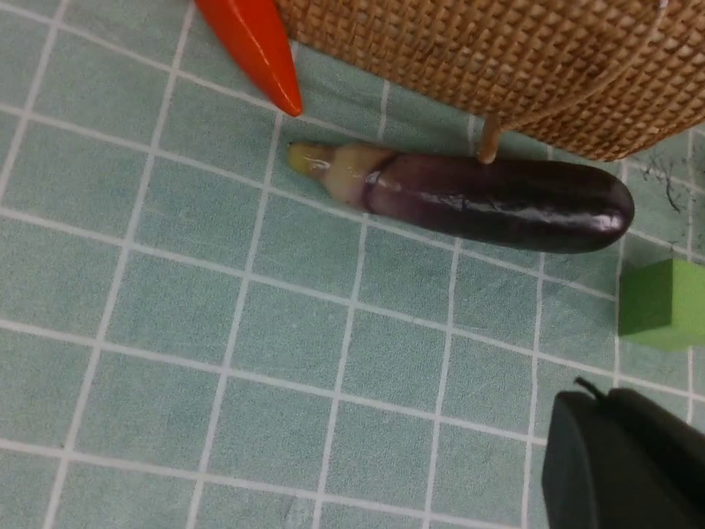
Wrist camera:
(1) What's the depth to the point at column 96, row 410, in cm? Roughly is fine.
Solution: 24 centimetres
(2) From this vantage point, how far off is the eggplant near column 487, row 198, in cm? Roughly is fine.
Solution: 29 centimetres
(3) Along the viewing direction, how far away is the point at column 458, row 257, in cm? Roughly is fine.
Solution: 33 centimetres
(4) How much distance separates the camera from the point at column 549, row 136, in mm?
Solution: 333 millimetres
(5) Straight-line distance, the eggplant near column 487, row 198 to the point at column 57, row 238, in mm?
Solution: 177 millimetres
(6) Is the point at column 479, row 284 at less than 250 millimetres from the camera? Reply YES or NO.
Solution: NO
